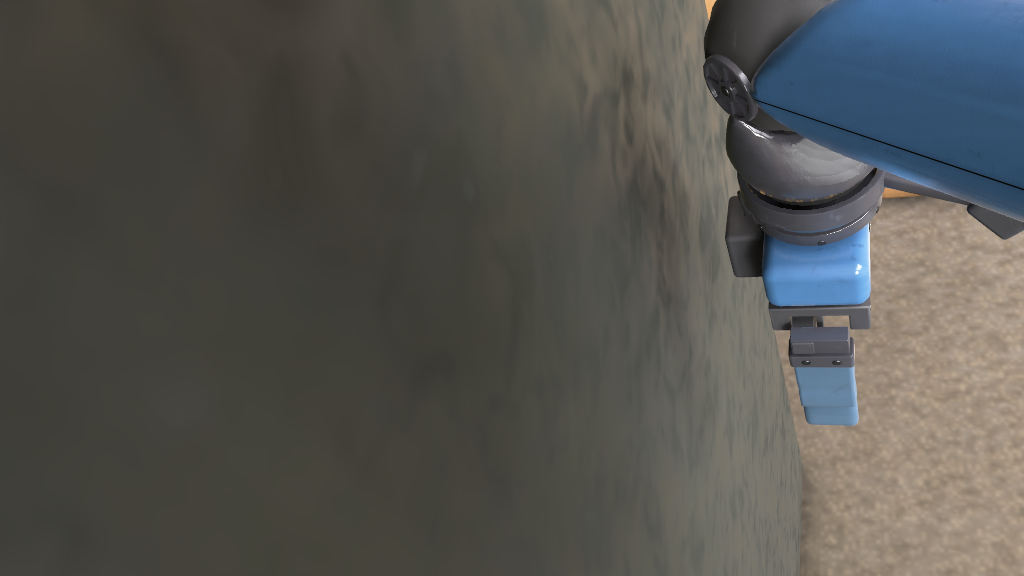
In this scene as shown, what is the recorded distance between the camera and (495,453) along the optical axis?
0.920 feet

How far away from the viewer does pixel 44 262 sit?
0.133m

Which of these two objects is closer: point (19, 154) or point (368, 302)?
point (19, 154)

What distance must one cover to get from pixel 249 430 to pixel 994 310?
4.302 ft

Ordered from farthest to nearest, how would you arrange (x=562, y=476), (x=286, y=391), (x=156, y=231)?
(x=562, y=476) > (x=286, y=391) > (x=156, y=231)

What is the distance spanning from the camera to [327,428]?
198mm

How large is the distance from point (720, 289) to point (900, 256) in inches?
32.54

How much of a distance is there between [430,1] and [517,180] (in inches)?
2.95

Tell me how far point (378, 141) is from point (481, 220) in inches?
2.44

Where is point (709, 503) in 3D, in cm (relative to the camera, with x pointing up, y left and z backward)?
(-14.8, -13.6, -59.9)

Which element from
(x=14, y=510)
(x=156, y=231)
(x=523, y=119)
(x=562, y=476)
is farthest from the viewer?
(x=562, y=476)

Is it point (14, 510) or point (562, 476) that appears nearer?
point (14, 510)

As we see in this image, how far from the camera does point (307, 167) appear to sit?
0.194m

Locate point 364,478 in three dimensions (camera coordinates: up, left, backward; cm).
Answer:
(-4.6, 3.6, -21.1)

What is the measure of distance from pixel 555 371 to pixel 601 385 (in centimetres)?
5.8

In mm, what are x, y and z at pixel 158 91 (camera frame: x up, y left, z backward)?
(35, 63, -155)

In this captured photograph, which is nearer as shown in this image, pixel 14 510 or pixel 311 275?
pixel 14 510

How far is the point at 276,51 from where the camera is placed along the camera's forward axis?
185 mm

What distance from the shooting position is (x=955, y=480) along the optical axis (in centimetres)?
113.2

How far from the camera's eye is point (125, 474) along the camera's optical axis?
14.5cm

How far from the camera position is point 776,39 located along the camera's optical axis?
0.339 m

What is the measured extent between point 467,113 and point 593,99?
0.432 ft

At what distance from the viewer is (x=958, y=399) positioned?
119.4 cm
